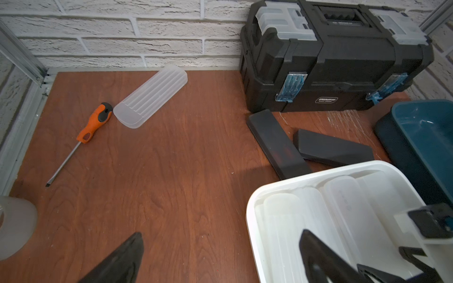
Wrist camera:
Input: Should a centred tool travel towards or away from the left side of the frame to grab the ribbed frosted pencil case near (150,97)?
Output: towards
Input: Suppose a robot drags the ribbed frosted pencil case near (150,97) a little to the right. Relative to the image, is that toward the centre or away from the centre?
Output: toward the centre
